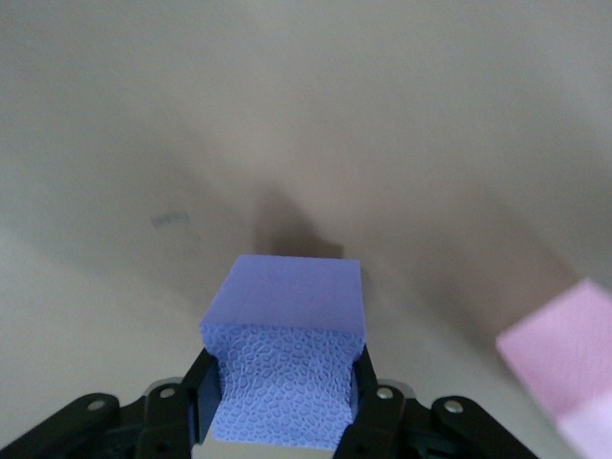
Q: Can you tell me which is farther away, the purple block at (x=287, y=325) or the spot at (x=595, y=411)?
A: The spot at (x=595, y=411), by depth.
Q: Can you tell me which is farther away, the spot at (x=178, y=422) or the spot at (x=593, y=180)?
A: The spot at (x=593, y=180), by depth.
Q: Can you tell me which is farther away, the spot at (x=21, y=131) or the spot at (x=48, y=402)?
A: The spot at (x=48, y=402), by depth.
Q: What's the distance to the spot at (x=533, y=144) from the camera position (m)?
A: Maybe 0.177 metres.
